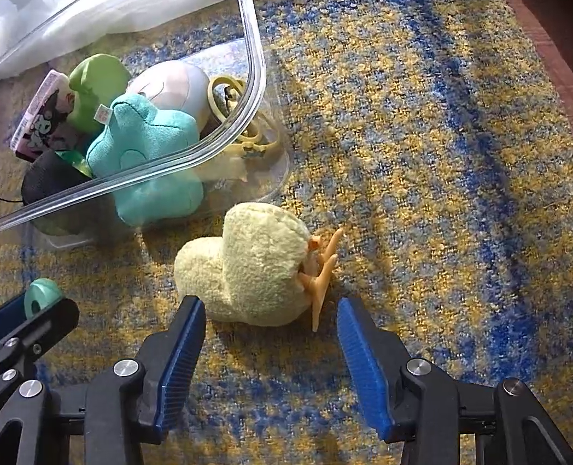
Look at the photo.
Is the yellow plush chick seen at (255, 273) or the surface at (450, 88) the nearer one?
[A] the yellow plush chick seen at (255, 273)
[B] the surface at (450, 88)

[A]

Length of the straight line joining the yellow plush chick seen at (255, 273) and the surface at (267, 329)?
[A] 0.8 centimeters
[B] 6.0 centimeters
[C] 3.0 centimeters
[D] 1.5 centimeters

[B]

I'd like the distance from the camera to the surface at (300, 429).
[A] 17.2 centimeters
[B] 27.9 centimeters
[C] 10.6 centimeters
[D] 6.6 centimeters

[A]

